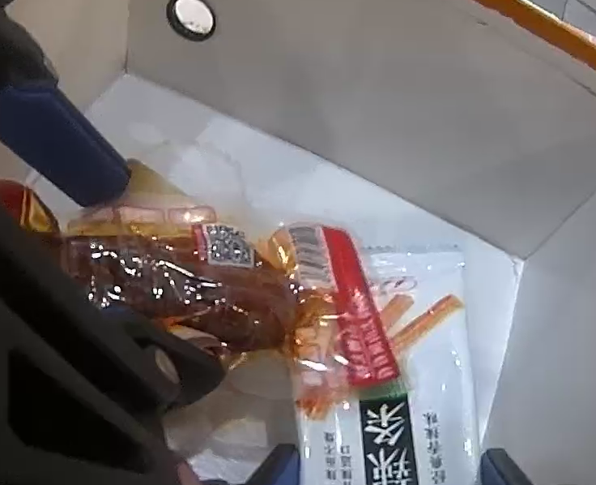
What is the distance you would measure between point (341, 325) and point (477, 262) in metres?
0.11

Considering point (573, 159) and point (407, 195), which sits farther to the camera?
point (407, 195)

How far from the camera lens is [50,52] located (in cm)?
21.2

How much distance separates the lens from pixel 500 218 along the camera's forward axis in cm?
25.4

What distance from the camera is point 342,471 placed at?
0.15 metres

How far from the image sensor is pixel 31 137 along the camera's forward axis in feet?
0.49

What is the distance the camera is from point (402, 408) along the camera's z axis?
156mm

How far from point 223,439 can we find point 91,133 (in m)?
0.10

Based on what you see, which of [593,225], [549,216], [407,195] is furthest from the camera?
[407,195]

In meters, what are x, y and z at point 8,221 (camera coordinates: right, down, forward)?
(-0.043, -0.004, 0.083)

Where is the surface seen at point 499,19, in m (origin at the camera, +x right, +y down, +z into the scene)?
(0.064, -0.076, 0.185)

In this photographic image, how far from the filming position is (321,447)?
15.3 centimetres

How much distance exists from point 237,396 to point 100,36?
0.529 ft

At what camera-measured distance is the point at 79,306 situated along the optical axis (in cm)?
9.2

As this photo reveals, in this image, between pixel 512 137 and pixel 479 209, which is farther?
pixel 479 209

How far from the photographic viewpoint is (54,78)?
14.6cm

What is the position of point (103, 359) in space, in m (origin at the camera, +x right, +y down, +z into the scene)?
(-0.033, 0.018, 0.096)

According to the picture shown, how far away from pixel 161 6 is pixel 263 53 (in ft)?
0.17

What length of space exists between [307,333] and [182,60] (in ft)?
0.50

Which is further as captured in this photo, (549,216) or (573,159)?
(549,216)

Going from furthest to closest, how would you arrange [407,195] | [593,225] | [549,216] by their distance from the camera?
[407,195] > [549,216] > [593,225]

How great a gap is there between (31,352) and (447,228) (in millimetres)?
221

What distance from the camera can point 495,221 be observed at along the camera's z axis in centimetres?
25.6
